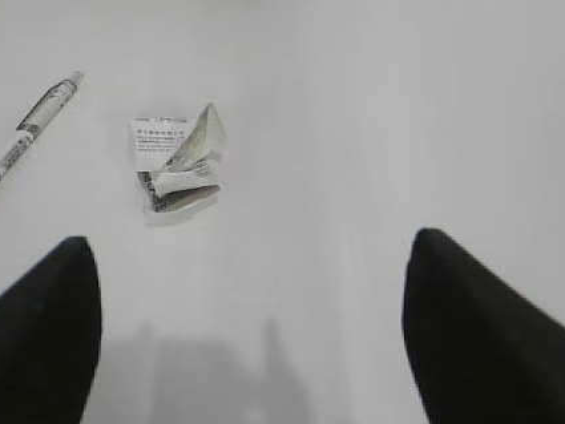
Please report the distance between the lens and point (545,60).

approximately 48.2 cm

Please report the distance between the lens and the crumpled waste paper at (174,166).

approximately 39.2 cm

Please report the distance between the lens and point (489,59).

approximately 47.9 cm

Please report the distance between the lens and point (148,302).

approximately 36.3 cm

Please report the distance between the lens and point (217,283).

approximately 37.1 cm

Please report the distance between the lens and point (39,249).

approximately 37.5 cm

